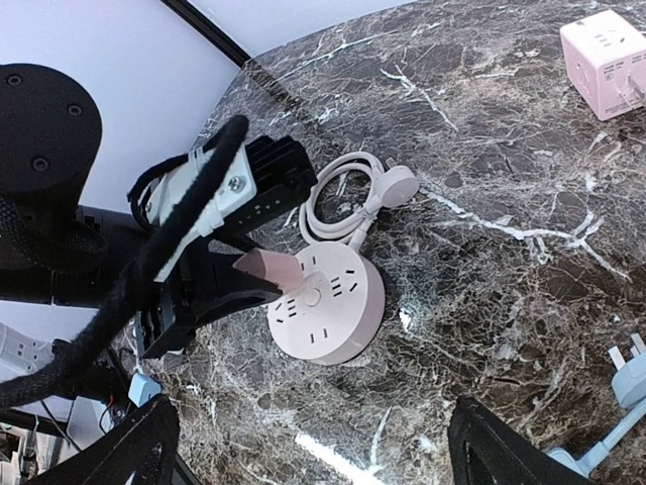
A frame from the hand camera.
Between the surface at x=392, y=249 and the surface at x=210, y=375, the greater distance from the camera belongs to the surface at x=210, y=375.
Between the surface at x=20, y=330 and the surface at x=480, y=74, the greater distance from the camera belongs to the surface at x=20, y=330.
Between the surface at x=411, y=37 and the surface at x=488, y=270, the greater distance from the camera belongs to the surface at x=411, y=37.
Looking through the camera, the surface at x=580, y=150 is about 21 cm away.
